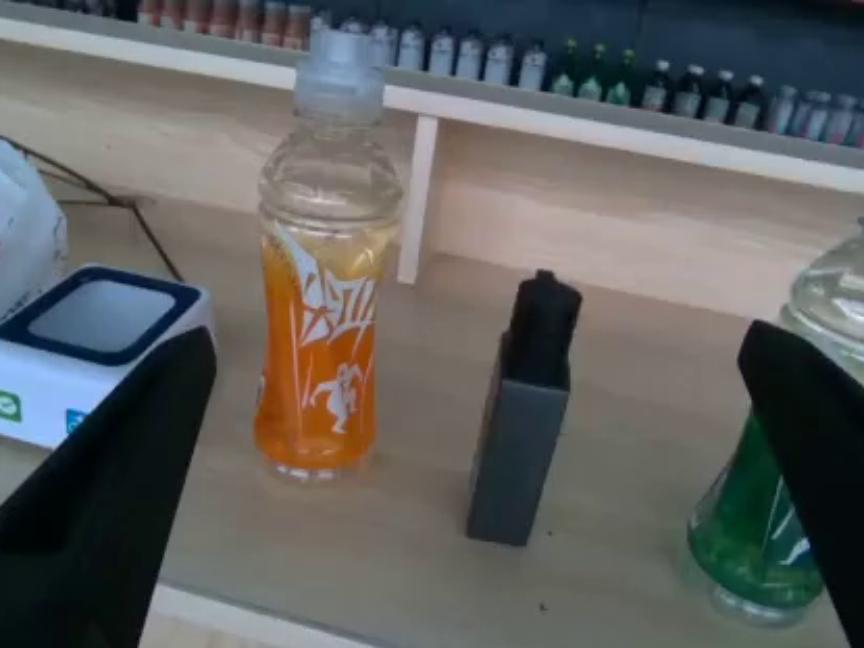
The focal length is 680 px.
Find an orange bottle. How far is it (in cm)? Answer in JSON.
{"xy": [325, 271], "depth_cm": 31.9}
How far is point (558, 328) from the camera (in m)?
0.315
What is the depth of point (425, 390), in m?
0.478
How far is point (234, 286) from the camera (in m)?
0.585
